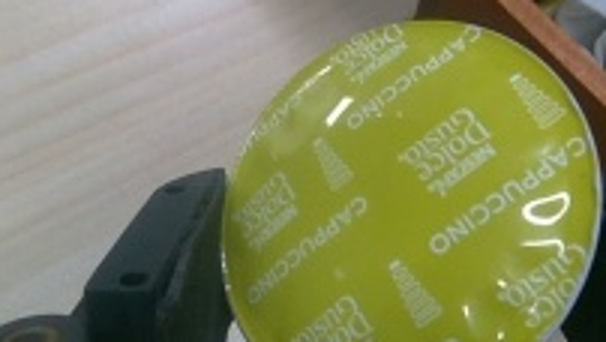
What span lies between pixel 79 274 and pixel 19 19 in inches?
3.29

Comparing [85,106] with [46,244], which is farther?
[85,106]

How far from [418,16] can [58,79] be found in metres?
0.10

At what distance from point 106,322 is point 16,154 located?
0.12 m

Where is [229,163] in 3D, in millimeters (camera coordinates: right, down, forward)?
(-19, -2, 174)

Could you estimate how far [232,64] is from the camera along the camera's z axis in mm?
191

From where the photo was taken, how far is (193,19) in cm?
19.8

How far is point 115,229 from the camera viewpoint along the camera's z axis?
16.4cm

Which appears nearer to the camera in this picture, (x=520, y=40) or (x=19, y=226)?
(x=520, y=40)

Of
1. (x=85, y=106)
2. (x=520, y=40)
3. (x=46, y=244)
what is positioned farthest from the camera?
(x=85, y=106)

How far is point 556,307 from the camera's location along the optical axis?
0.07 metres

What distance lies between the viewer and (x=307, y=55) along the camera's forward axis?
0.19 metres

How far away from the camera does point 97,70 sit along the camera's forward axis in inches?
7.35

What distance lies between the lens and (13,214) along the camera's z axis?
16.4cm

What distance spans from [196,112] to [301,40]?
0.04 m

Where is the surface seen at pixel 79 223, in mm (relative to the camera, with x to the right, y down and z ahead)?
(-55, 13, 164)

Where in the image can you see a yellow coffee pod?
(409, 217)

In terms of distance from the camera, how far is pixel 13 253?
159mm
